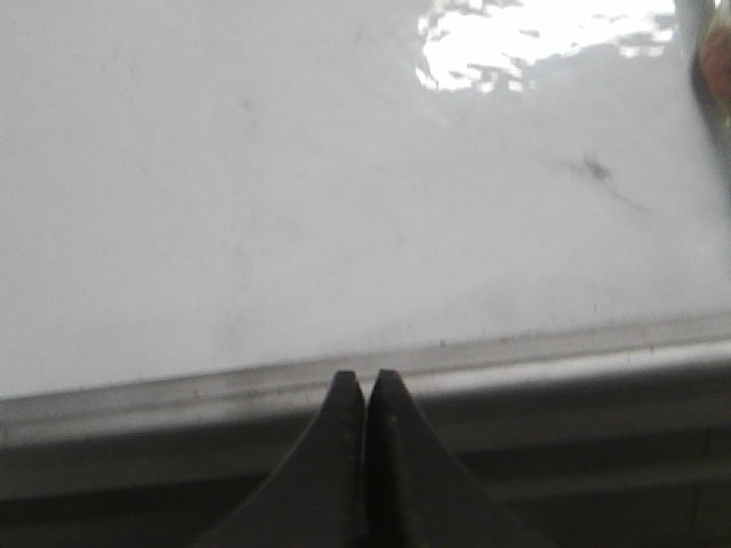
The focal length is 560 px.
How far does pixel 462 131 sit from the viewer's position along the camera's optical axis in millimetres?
229

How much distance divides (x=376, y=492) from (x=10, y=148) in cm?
23.9

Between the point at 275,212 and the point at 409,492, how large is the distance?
0.567 ft

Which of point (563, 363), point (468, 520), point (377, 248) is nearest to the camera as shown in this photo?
point (468, 520)

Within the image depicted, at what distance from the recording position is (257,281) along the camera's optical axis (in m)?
0.229

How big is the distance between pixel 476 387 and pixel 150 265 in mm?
140

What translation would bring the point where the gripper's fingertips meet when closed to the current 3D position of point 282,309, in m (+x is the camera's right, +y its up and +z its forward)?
(-0.033, 0.010, 0.109)

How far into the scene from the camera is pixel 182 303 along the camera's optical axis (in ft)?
0.758

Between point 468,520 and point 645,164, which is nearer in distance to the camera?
point 468,520

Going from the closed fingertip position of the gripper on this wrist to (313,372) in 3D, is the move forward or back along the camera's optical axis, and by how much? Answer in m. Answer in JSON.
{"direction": "forward", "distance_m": 0.102}

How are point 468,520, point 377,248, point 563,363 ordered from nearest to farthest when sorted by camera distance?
1. point 468,520
2. point 563,363
3. point 377,248

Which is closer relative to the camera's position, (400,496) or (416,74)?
(400,496)

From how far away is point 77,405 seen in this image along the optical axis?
22.8 cm

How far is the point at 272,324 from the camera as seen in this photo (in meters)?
0.225

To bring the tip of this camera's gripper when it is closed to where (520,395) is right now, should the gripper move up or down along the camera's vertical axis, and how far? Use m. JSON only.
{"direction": "down", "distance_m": 0.020}

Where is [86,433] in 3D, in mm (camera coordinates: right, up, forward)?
(-110, -71, 223)

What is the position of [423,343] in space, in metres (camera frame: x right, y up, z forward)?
(0.022, -0.035, 0.217)

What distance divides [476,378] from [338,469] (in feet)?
0.455

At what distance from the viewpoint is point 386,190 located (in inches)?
9.01

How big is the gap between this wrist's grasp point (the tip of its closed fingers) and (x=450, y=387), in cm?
9.8

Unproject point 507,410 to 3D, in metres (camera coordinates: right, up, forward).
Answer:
(0.053, -0.060, 0.213)

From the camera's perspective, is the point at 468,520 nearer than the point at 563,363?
Yes

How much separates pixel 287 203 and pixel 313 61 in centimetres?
6.3

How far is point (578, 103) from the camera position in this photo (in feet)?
0.738

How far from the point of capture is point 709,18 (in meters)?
0.223

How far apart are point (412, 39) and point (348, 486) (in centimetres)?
20.5

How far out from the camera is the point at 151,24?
25.2 cm
